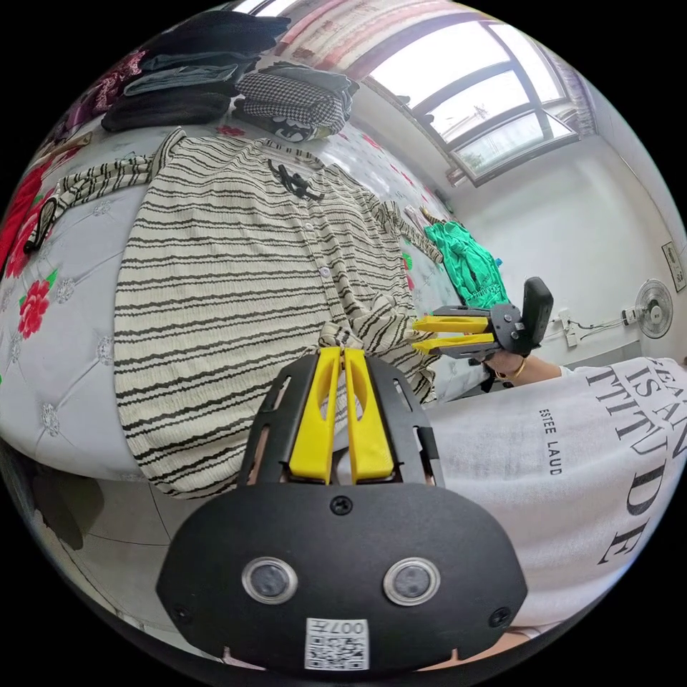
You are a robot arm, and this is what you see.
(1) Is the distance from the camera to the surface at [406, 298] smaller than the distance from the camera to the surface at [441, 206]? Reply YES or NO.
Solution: YES
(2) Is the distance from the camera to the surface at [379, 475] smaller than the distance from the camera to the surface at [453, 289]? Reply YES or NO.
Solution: YES
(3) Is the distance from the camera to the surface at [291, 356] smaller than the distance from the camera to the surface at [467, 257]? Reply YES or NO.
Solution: YES
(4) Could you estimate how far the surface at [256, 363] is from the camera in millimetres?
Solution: 234 mm
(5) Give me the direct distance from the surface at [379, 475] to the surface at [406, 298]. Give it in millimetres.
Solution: 501 mm
